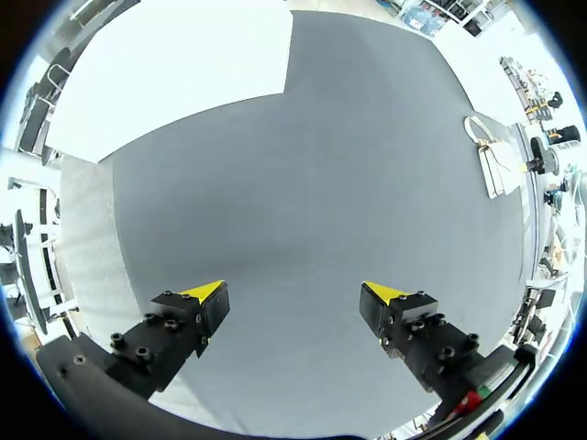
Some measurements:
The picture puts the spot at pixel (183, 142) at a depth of 23.9 cm.
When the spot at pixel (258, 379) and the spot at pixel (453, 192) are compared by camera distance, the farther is the spot at pixel (453, 192).
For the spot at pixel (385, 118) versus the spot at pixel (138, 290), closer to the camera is the spot at pixel (138, 290).
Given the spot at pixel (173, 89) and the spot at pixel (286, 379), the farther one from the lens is the spot at pixel (286, 379).
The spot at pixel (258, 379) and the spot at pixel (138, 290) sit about 24.9 cm from each other.
